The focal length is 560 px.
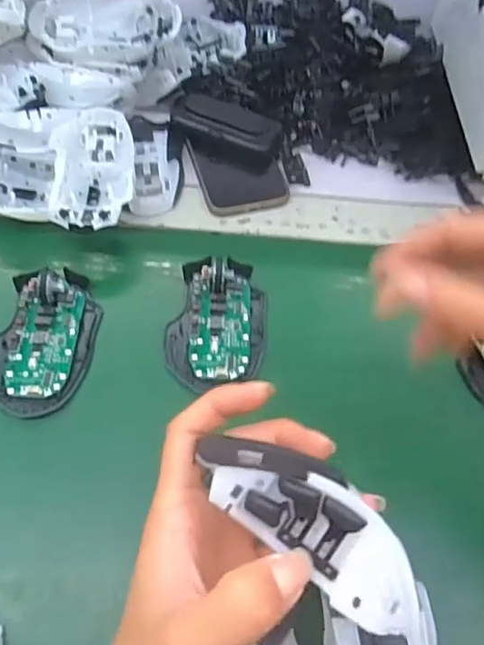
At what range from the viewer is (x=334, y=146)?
53.9 cm

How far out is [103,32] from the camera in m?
0.50

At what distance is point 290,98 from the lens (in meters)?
0.55

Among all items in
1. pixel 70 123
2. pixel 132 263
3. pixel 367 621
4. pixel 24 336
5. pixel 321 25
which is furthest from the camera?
pixel 321 25

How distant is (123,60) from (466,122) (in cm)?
32.0

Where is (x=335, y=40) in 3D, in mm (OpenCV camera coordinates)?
(98, -295, 565)

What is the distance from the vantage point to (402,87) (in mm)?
555

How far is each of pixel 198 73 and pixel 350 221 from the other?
0.21m

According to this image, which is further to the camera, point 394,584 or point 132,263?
point 132,263

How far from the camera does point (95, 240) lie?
1.648ft

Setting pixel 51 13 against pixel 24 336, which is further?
pixel 51 13

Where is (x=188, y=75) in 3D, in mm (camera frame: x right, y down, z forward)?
(-52, -237, 523)

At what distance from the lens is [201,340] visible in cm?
42.7

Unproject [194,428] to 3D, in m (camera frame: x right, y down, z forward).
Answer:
(-0.021, 0.047, 0.261)

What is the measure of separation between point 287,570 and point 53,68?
455mm

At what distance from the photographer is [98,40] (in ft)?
1.64

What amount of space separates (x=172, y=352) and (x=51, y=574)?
161 mm

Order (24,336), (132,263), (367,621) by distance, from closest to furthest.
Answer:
(367,621), (24,336), (132,263)

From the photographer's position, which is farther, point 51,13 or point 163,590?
point 51,13

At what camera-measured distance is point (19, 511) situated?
369 mm

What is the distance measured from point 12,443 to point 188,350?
0.13 metres

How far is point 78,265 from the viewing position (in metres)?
0.49

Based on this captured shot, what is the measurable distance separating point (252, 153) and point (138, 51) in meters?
0.14
